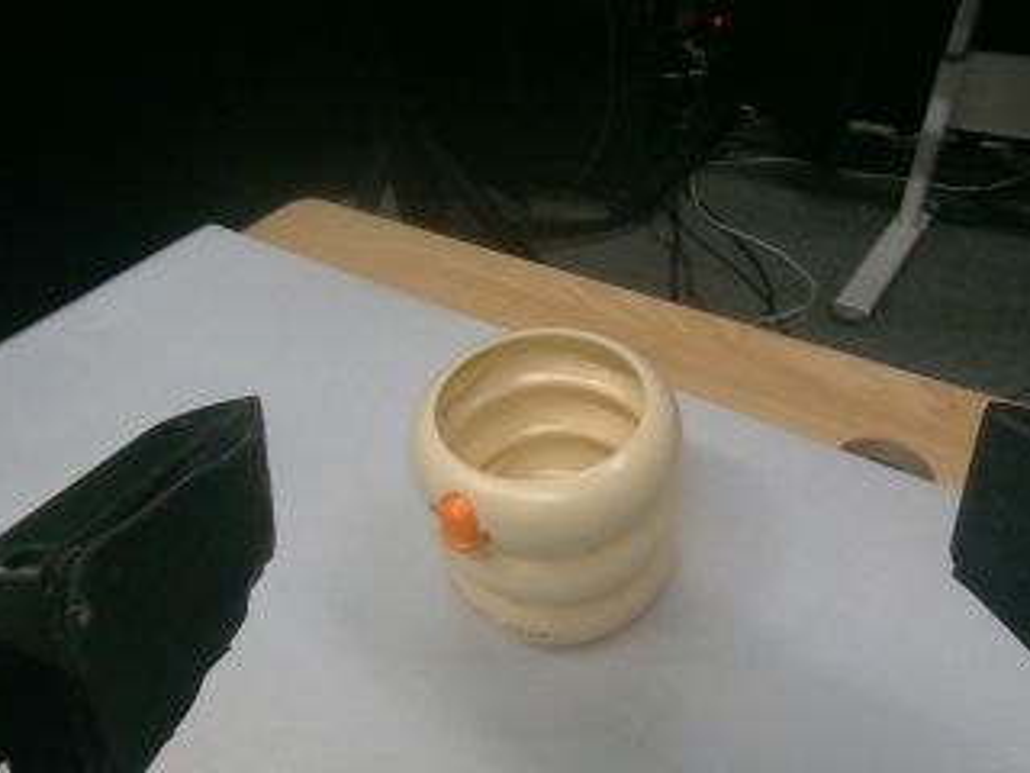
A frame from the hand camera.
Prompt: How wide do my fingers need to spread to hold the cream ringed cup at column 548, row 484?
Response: approx. 0.091 m

